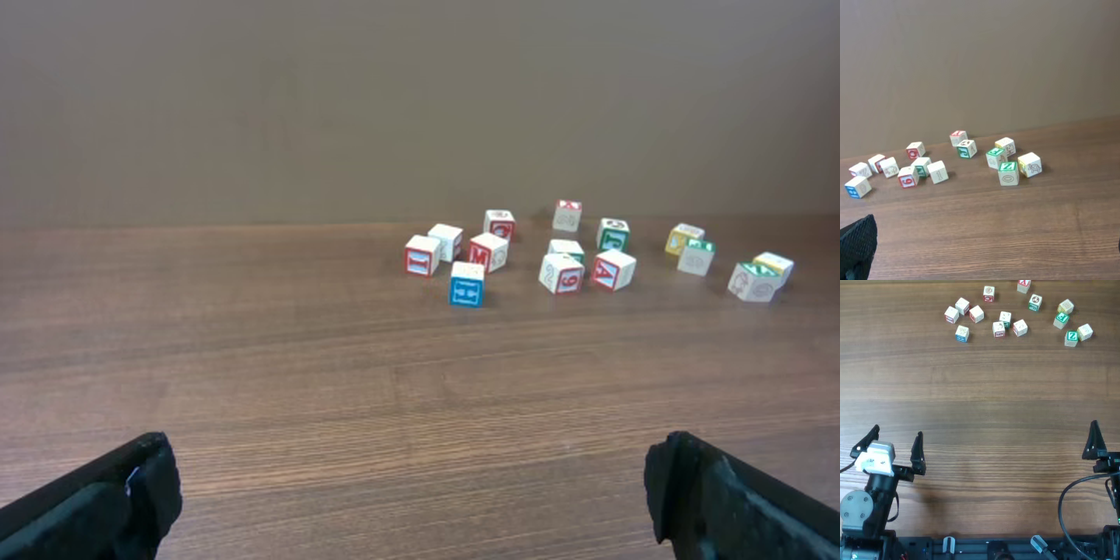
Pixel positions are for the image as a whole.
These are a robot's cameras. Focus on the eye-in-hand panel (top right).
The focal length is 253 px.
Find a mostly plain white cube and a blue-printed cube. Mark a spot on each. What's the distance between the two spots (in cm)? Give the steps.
Mostly plain white cube: pixel (936, 172), depth ≈ 47.8 cm
Blue-printed cube: pixel (856, 186), depth ≈ 47.9 cm
Offset across the image ≈ 15.7 cm
Depth offset = 47.9 - 47.8 = 0.1 cm
Straight-line distance = √(offset across the image² + depth offset²) = √(15.7² + 0.1²) = 15.7 cm
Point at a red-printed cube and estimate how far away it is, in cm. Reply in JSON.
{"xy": [908, 178], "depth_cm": 48.6}
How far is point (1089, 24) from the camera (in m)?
0.52
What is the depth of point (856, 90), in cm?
60.6
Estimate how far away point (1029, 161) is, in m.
0.44
